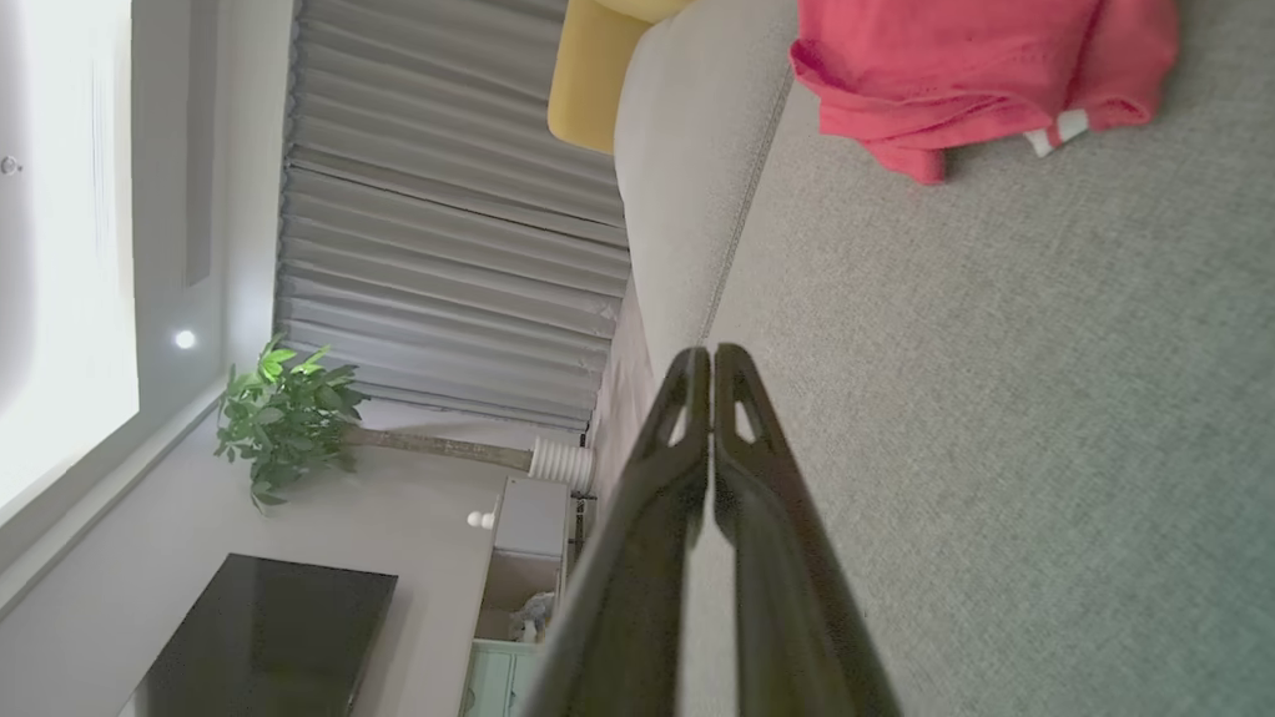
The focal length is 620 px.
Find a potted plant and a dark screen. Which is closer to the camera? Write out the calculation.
Potted plant: at (287, 418), depth ≈ 305.7 cm
Dark screen: at (267, 635), depth ≈ 235.7 cm
Comparison: 235.7 < 305.7
Closer: dark screen
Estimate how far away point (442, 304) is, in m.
3.918
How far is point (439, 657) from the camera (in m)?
2.591
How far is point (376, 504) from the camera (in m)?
3.272
